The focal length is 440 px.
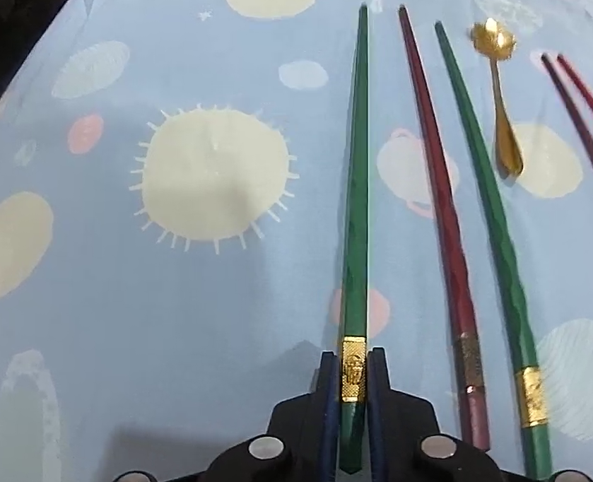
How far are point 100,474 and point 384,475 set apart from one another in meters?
0.10

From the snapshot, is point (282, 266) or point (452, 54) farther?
point (452, 54)

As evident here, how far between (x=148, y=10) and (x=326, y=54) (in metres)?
0.12

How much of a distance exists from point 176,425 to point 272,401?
3.1cm

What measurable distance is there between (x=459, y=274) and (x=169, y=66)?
16.8 cm

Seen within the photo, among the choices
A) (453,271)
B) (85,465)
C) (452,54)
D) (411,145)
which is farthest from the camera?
(452,54)

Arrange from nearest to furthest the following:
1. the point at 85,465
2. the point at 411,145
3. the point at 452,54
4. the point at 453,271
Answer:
the point at 85,465 < the point at 453,271 < the point at 411,145 < the point at 452,54

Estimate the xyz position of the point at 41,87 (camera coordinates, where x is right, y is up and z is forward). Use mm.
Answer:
(-143, 83, 200)

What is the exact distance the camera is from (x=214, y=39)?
21.2 centimetres

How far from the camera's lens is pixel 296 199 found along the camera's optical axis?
0.16 meters

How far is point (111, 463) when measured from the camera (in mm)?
115

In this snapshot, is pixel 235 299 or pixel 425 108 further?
pixel 425 108

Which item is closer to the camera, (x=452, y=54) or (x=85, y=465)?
(x=85, y=465)

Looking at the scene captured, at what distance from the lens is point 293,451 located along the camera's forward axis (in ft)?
0.24

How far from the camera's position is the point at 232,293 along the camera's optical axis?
5.66 inches

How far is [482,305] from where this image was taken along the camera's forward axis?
14.1 centimetres

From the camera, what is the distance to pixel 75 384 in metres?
0.13

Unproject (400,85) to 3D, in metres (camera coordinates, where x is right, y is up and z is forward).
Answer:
(0.049, 0.076, 0.196)

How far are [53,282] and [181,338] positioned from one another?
0.06 m

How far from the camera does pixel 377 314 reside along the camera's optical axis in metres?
0.14

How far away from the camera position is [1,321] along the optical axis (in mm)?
138

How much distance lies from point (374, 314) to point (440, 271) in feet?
0.10

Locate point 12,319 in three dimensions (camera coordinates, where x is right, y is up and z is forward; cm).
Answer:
(-10.9, -2.8, 13.8)
